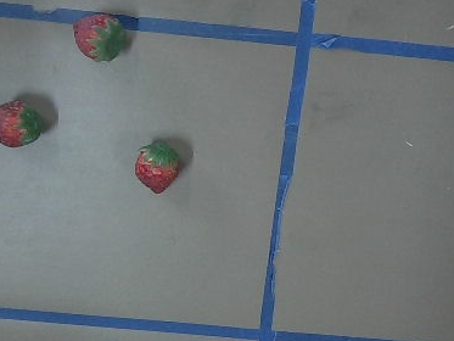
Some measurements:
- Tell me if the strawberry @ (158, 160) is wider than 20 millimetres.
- yes
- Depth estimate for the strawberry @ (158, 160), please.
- 391 millimetres
